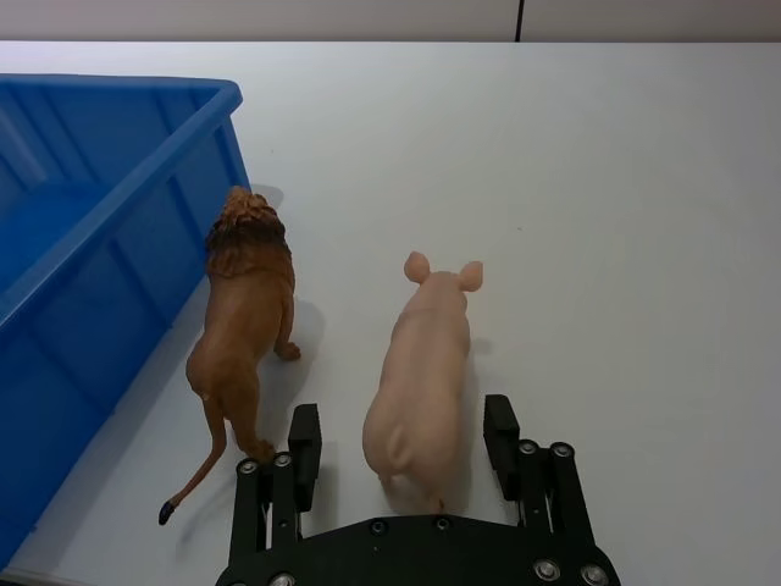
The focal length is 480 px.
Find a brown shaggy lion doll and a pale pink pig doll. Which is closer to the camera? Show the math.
Brown shaggy lion doll: pixel (248, 253), depth ~ 18.0 cm
Pale pink pig doll: pixel (413, 418), depth ~ 14.8 cm
Depths: 14.8 < 18.0
Closer: pale pink pig doll
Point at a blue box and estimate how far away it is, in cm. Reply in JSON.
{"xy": [106, 292], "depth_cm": 19.0}
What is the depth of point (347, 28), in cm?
49.2
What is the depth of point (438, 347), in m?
0.170
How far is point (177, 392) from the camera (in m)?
0.213
